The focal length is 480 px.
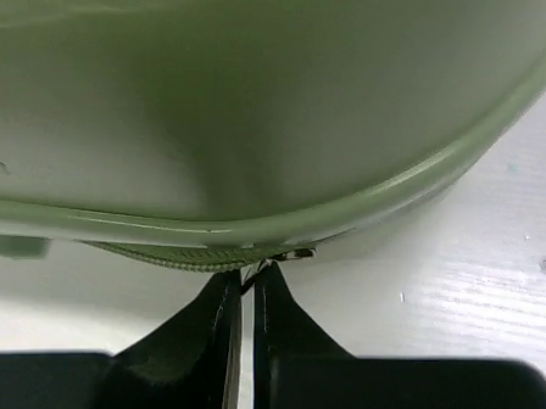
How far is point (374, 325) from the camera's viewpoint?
0.682 ft

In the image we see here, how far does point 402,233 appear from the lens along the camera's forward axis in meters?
0.218

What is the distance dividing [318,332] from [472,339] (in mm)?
134

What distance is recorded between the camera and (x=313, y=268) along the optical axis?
0.223 meters

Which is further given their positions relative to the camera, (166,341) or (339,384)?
(166,341)

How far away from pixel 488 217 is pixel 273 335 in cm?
15.7

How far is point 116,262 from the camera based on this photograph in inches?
9.88

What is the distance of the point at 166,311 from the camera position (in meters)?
0.235

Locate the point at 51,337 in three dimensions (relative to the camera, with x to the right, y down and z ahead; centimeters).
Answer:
(-11.5, 6.9, 24.6)

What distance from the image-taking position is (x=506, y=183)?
0.697ft

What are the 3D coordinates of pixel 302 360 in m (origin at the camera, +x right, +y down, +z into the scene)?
(0.002, 0.011, 0.033)

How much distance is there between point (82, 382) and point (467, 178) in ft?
0.700

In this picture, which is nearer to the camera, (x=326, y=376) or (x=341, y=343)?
(x=326, y=376)

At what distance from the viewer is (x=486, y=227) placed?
0.686ft

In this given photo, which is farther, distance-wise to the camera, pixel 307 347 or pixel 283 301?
pixel 283 301

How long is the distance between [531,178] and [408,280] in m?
0.070

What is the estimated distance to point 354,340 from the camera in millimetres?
208
